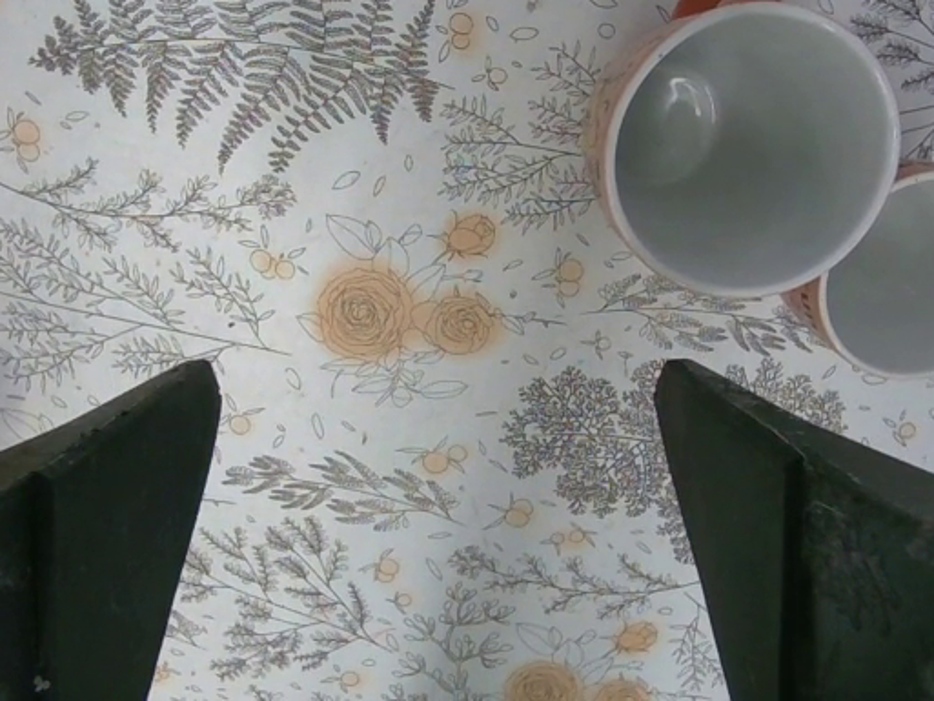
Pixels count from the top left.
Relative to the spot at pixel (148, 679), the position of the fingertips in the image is higher.
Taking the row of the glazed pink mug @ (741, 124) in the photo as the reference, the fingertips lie below it.
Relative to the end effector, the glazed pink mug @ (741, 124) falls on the right.
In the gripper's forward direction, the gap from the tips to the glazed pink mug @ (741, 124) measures 156 mm.
